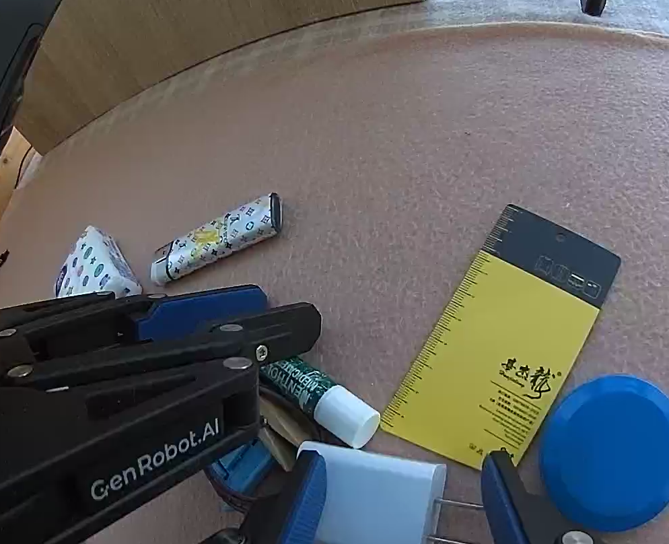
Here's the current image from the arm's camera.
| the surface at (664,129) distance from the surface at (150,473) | 22.0 centimeters |
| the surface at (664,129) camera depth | 13.7 centimeters |
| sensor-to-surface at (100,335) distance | 13.2 centimeters |
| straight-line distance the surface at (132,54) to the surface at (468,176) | 34.8 centimeters |
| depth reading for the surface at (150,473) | 6.7 centimeters |
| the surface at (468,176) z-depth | 16.5 centimeters |
